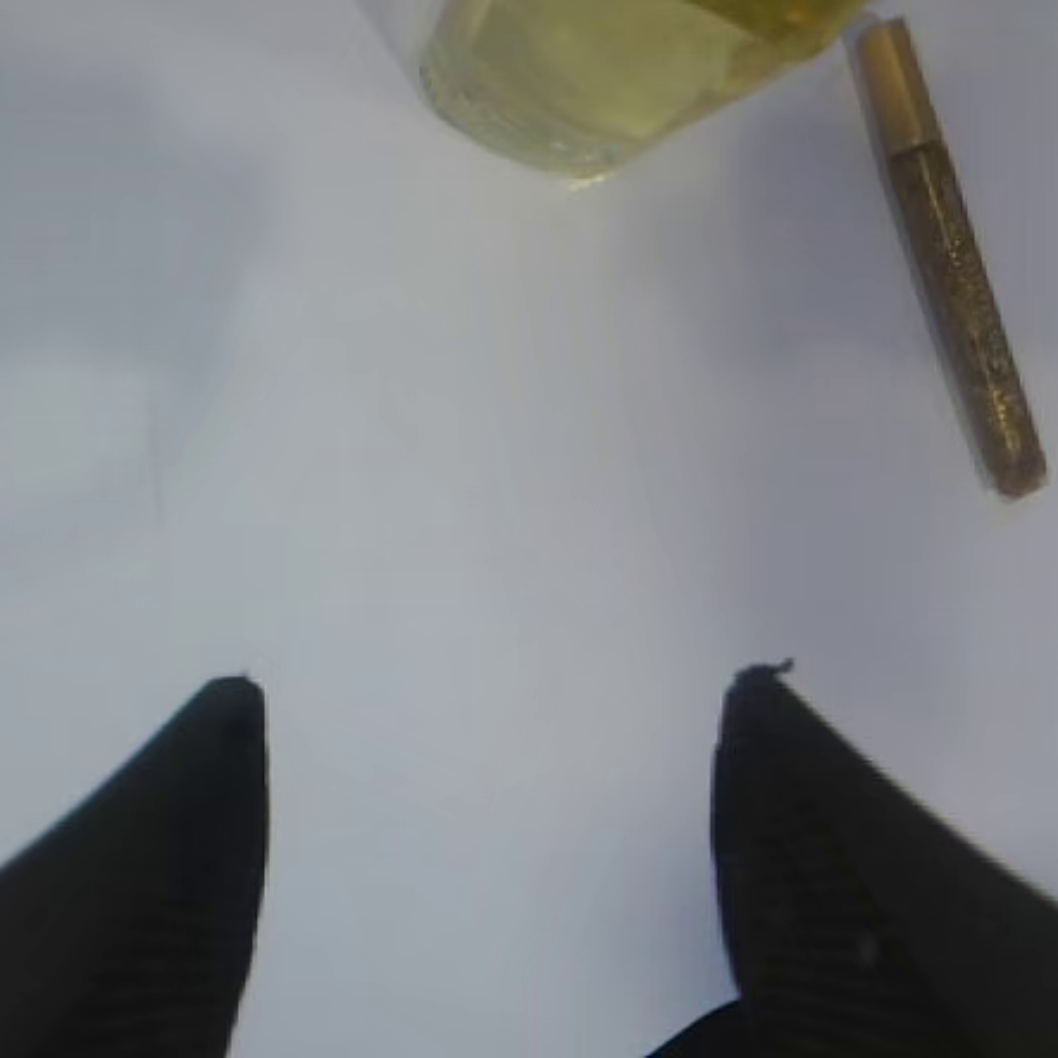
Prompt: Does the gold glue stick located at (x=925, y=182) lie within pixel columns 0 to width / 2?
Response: no

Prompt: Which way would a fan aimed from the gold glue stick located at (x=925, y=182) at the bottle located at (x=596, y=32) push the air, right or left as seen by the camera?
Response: left

